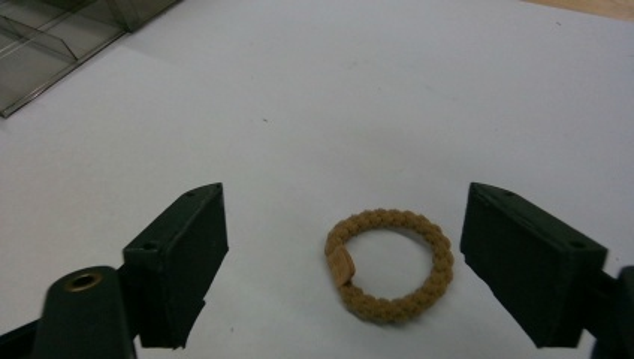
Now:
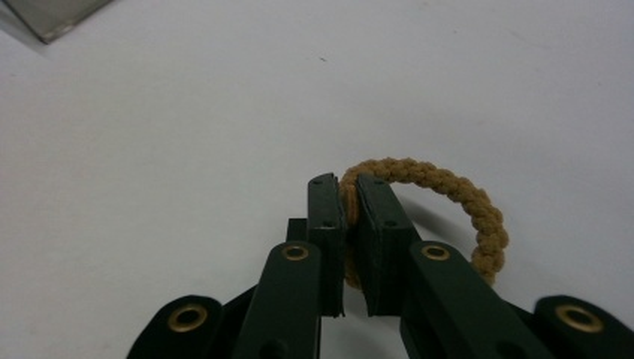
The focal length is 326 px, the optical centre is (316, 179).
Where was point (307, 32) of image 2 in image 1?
[251, 94]
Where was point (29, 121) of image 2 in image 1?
out of view
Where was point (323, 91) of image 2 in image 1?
[266, 151]
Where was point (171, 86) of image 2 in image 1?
[127, 153]
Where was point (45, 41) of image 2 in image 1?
[5, 115]
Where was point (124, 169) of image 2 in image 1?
[84, 237]
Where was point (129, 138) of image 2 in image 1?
[88, 206]
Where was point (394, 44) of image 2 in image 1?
[327, 102]
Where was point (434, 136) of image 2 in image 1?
[361, 186]
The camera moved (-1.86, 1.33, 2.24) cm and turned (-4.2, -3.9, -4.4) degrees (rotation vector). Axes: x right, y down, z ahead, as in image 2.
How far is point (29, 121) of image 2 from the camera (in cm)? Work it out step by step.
Match in image 1: out of view, so can't triangulate
Depth by eye ≈ 17.2 cm
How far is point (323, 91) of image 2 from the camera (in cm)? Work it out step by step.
Match in image 1: (266, 151)
Lens distortion: small
Without the rotation = (266, 151) rotated by (4.2, 3.9, 4.4) degrees = (291, 124)
Disparity in y = 124 − 91 = 33 px
Pixels from centre = 124 − 179 = -55 px
Depth = (focal length × move down − pixels from centre × move ahead) ÷ disparity = (326 × 1.33 − (-55) × 2.24) ÷ 33 = (433.58 − (-123.2)) ÷ 33 = 556.78 ÷ 33 = 16.9 cm
